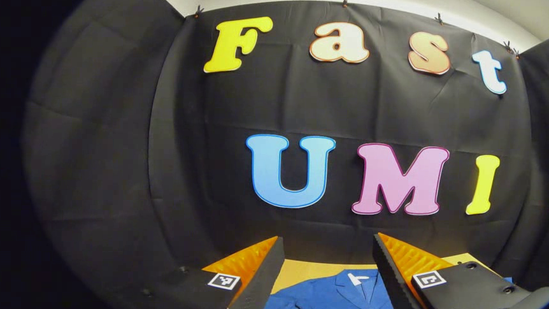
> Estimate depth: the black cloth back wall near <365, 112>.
647 mm
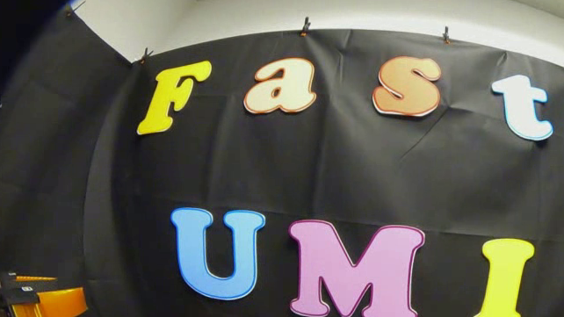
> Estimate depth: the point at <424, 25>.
802 mm
